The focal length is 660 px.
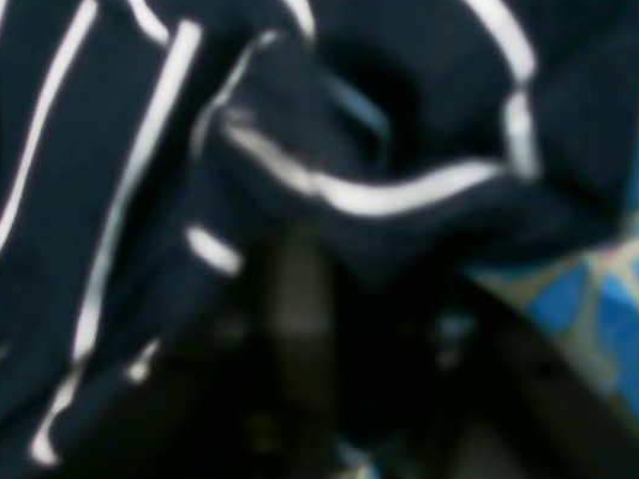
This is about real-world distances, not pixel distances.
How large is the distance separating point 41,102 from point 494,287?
9.8 centimetres

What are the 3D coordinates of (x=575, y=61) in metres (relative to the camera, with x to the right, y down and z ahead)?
(0.037, -0.026, 0.096)

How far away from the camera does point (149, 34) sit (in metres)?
0.128

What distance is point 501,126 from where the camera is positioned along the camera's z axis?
0.322 feet

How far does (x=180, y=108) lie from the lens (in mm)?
124

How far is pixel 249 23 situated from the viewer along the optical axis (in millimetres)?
119

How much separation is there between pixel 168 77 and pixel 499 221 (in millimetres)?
67

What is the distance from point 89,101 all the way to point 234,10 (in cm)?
3.5

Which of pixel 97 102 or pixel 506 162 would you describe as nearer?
pixel 506 162

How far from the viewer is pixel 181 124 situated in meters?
0.124

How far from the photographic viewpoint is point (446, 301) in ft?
0.314

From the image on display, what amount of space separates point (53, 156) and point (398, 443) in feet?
0.291

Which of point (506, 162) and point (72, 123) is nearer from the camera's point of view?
point (506, 162)

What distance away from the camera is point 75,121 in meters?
0.135

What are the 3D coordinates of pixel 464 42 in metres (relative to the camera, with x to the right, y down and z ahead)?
(0.022, -0.030, 0.102)

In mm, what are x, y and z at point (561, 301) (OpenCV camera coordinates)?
(37, 9, 97)

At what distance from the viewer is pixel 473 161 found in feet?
0.323

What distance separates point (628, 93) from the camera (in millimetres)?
96

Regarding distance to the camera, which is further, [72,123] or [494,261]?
[72,123]
